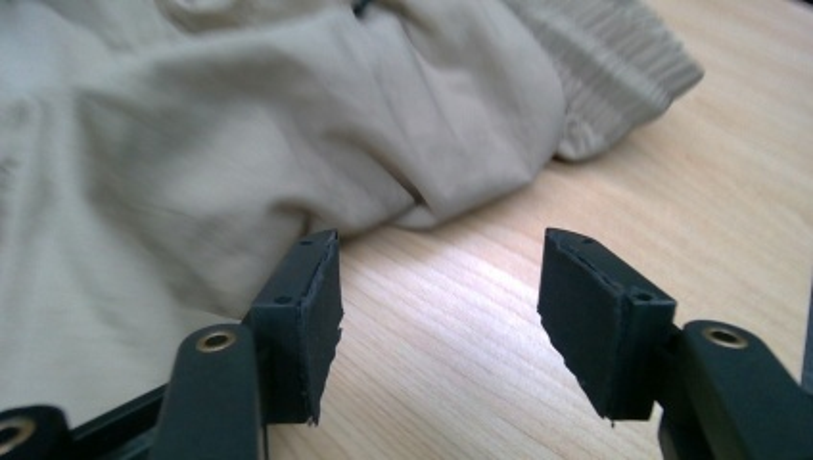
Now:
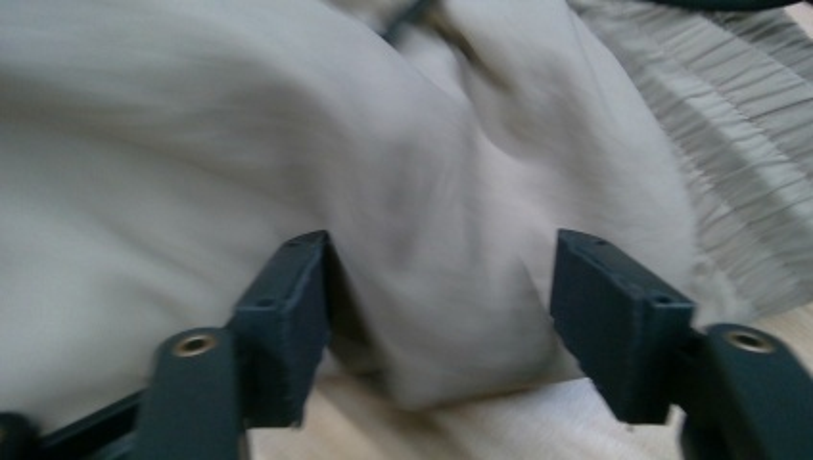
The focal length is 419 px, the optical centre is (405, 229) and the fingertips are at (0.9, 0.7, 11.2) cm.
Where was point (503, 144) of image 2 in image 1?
[437, 65]
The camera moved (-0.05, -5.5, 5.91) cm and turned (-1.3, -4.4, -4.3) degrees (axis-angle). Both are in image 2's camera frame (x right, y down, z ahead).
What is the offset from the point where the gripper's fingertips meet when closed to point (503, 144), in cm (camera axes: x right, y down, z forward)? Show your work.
In image 1: (437, 65)
Lens distortion: small
Without the rotation = (437, 65) rotated by (1.3, 4.4, 4.3) degrees = (483, 56)
Disparity in y = 56 - 144 = -88 px
Pixels from centre = 56 - 229 = -173 px
Depth = (focal length × move down - pixels from centre × move ahead) / disparity = (419 × (-5.5) - (-173) × 5.91) / (-88) = (-2304.5 - (-1022.43)) / (-88) = -1282.07 / (-88) = 14.6 cm
Right of the camera = (x - centre x) × depth / focal length = (503 - 405) × 14.6 / 419 = 3.4 cm
Down from the camera = (y - centre y) × depth / focal length = (144 - 229) × 14.6 / 419 = -3.0 cm
Offset = (right, down, depth) - fingertips = (3.4, -3.0, 14.6) - (0.9, 0.7, 11.2) = (2.5, -3.7, 3.4) cm
Between the fingers? no
